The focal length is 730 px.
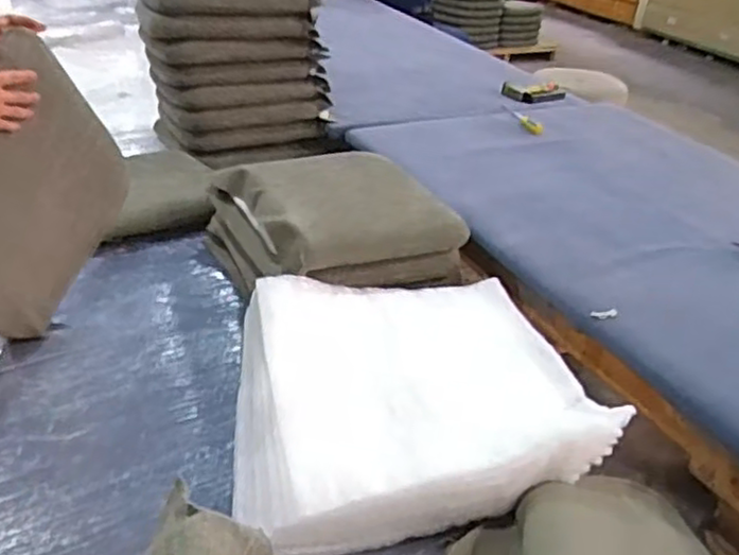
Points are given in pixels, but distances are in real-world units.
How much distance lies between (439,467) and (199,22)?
1.425 metres

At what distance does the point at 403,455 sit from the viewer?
1.020 meters

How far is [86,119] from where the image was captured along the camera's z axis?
131.7 cm

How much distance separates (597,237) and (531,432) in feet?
2.411

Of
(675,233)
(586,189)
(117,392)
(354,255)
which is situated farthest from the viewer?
(586,189)

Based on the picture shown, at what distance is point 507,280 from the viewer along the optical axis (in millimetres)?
1550

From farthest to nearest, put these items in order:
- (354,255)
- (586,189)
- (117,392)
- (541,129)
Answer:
(541,129) → (586,189) → (354,255) → (117,392)

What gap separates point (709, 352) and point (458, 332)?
16.97 inches

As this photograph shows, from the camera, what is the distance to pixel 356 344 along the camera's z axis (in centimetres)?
128.0

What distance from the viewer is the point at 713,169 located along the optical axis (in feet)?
6.586

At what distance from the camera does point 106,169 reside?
4.617 feet

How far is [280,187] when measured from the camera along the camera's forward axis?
1.486m

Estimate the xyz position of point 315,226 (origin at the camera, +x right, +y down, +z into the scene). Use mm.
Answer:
(-104, -98, 1403)

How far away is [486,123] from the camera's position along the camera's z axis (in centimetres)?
222.9

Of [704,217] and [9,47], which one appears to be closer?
[9,47]

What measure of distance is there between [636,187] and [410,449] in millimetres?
1172

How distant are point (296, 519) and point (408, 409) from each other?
273 mm

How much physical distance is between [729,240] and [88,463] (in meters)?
1.415

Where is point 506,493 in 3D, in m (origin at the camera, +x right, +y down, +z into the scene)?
(0.190, 0.301, 1.012)

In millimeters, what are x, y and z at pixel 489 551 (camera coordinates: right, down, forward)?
(165, 377, 1001)

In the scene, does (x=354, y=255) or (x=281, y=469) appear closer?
(x=281, y=469)

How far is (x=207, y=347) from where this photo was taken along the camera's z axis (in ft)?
4.553

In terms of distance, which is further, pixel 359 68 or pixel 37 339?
pixel 359 68
